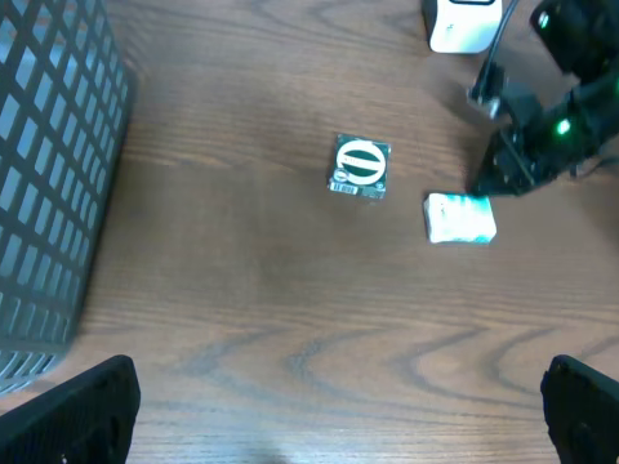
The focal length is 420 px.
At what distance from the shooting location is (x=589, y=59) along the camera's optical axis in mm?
320

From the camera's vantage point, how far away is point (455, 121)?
0.533m

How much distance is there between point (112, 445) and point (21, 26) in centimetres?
27.2

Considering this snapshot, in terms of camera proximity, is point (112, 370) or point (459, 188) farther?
point (459, 188)

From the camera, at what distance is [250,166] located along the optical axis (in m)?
0.491

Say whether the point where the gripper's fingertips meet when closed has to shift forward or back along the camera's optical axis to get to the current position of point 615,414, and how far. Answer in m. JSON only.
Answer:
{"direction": "back", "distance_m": 0.028}

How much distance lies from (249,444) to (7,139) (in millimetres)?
313

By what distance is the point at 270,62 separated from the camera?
543 mm

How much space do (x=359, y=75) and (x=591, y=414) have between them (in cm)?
53.0

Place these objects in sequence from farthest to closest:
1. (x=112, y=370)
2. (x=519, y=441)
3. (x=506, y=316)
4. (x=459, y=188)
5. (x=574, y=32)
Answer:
(x=459, y=188) → (x=506, y=316) → (x=519, y=441) → (x=574, y=32) → (x=112, y=370)

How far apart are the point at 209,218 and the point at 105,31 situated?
0.198 metres

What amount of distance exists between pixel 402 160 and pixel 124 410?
46.1cm

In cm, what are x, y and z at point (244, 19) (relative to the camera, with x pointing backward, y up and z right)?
(-56.4, 28.3, -8.6)

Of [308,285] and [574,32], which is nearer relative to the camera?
[574,32]

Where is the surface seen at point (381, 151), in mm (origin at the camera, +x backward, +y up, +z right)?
(-482, 93, 84)

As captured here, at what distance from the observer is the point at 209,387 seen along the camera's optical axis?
409 mm

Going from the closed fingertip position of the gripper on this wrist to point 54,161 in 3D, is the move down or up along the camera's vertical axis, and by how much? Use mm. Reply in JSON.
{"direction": "up", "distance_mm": 86}

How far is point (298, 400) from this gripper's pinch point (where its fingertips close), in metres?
0.341

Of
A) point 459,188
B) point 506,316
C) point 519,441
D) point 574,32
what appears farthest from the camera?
point 459,188

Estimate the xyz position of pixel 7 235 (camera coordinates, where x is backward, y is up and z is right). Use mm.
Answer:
(-276, -2, -191)

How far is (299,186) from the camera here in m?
0.487

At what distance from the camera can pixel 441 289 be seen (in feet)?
1.499

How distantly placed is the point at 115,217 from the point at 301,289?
0.212m

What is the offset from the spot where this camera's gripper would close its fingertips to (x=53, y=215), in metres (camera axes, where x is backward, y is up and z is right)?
(-0.239, 0.046, -0.202)

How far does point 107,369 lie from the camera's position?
8.7cm

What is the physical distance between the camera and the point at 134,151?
1.595 feet

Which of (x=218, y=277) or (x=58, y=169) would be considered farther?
(x=218, y=277)
